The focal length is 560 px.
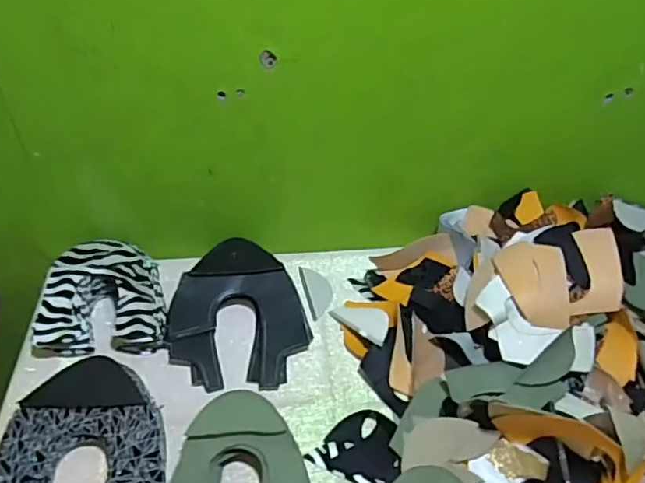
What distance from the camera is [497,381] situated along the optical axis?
0.706 meters

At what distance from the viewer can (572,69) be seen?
0.730 metres

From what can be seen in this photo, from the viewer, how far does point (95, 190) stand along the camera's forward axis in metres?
0.805

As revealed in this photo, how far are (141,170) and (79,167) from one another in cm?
8.2

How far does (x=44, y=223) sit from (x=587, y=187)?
0.820 m

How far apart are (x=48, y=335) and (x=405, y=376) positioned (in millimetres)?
472

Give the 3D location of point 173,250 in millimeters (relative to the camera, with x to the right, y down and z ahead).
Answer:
(-235, 15, 890)

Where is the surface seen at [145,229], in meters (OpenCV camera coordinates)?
(-0.272, -0.018, 0.867)

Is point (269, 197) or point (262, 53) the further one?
point (269, 197)

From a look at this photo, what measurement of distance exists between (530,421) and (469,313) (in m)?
0.166

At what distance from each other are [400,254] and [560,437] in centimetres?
34.0

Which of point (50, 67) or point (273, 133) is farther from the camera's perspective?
point (273, 133)

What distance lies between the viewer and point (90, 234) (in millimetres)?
851

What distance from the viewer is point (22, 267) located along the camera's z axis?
2.838ft

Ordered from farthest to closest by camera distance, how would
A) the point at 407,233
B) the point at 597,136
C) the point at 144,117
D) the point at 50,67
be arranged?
the point at 407,233
the point at 597,136
the point at 144,117
the point at 50,67

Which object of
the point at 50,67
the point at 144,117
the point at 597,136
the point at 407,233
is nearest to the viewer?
the point at 50,67

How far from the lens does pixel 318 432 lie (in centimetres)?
70.1

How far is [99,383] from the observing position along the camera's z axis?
680 mm

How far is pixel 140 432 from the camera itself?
664 millimetres

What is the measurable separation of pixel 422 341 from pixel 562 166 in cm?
34.3

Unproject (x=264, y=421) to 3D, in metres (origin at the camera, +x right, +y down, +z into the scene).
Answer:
(-0.068, 0.213, 0.664)

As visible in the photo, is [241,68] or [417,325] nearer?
[241,68]

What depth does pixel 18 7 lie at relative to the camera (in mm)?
606
